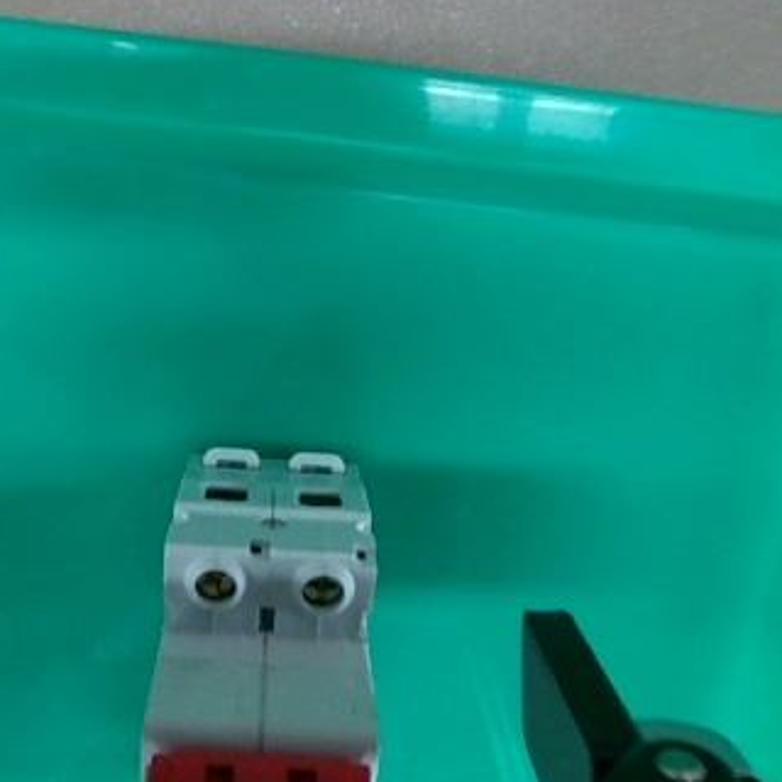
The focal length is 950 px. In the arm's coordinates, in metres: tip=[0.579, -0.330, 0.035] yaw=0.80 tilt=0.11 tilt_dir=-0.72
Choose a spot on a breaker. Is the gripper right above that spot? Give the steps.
Breaker: at (260, 729)
Where the gripper would land: (244, 631)
Offset right in the picture ≈ 0.004 m
Offset up in the picture ≈ 0.001 m
Picture right, in the arm's axes = (cos(yaw), sin(yaw)) = (cos(0.80), sin(0.80)) = (0.697, 0.717)
Picture up, in the arm's axes = (-sin(yaw), cos(yaw)) = (-0.717, 0.697)
Move = offset right * picture right + offset up * picture up = 0.004 * (0.697, 0.717) + 0.001 * (-0.717, 0.697) = (0.002, 0.004) m
New position = tip + move = (0.579, -0.330) + (0.002, 0.004) = (0.581, -0.326) m
Distance to move = sqrt(0.002^2 + 0.004^2) = 0.004 m
Lined up (within 0.02 m)? 0.004 < 0.02, so yes
